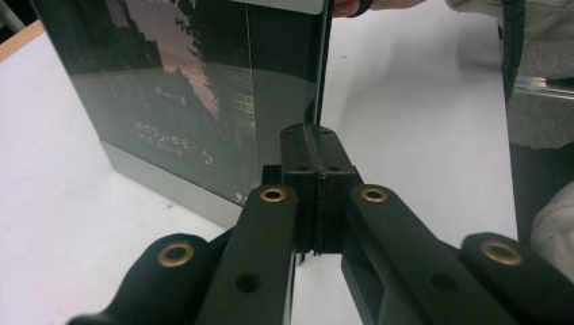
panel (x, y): x=203, y=102
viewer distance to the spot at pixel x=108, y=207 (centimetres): 20.0
